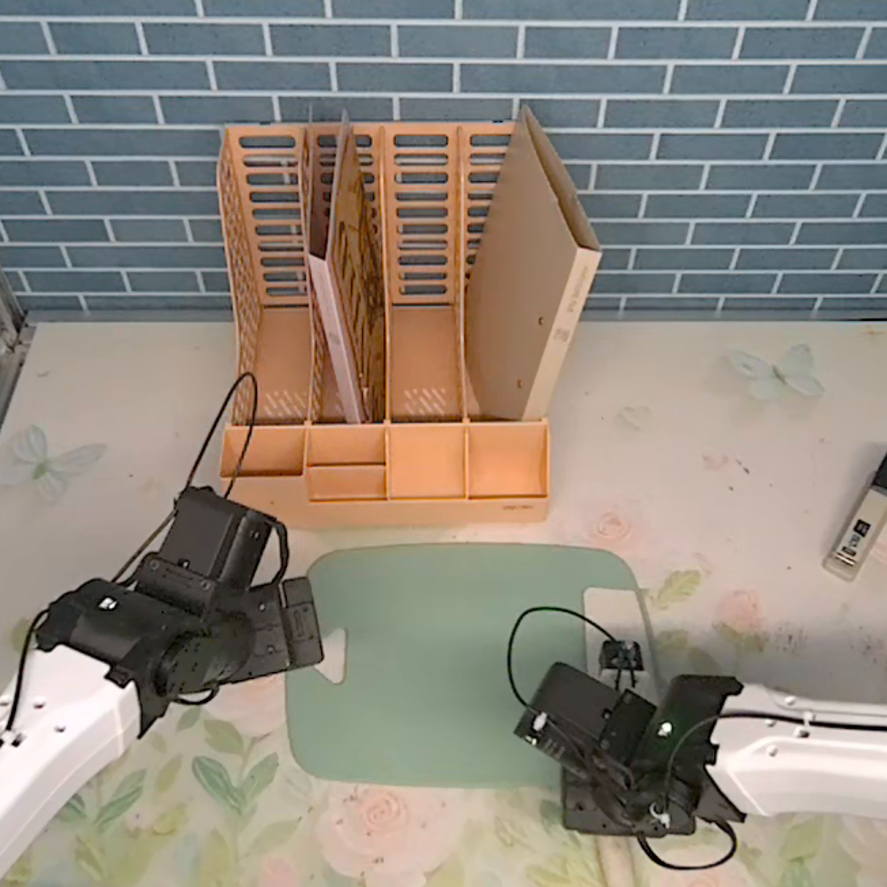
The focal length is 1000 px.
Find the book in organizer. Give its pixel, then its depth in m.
(344, 283), 0.911 m
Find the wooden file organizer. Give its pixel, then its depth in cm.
(351, 331), 95.2 cm
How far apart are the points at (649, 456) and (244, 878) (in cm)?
59.0
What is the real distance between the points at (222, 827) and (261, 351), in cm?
54.5
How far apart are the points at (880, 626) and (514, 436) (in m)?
0.403
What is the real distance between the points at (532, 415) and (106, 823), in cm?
53.5
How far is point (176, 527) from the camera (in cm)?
63.4
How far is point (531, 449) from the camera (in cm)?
102.8
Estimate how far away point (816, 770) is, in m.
0.546
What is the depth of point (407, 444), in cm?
101.1
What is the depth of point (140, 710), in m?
0.553
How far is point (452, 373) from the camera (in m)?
1.212
